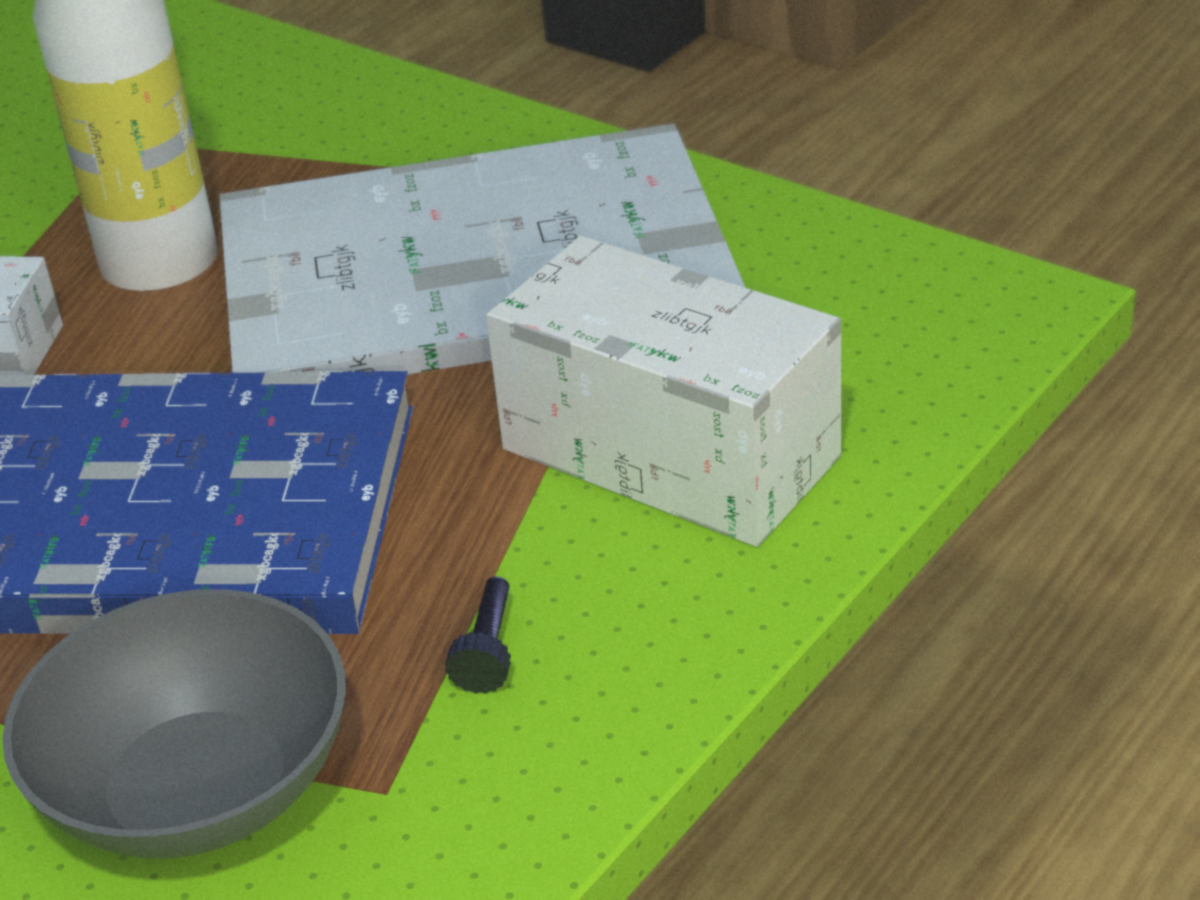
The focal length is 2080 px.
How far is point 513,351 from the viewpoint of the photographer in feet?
2.839

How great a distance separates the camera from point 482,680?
2.583ft

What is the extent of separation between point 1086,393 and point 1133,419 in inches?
2.36

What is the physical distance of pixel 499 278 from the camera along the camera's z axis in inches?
38.87

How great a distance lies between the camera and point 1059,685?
179.1 centimetres

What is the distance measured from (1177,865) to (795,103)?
4.121 ft

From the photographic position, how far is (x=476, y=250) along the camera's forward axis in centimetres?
100.8

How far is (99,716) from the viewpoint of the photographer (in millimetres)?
776

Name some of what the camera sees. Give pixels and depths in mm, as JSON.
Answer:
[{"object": "bowl", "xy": [176, 722], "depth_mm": 784}, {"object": "box", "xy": [669, 386], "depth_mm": 821}]

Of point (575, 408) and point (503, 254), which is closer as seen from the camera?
point (575, 408)

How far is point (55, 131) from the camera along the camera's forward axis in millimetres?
1162

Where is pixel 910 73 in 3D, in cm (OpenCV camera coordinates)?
(39.5, -47.9, 264.7)

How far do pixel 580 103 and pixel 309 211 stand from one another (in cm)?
163.6

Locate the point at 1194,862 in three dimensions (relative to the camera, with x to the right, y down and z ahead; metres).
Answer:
(0.467, 0.324, 1.631)

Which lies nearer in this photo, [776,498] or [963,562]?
[776,498]

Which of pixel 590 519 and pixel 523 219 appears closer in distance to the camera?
pixel 590 519

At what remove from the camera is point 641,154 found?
3.503 ft

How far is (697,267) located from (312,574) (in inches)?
10.43
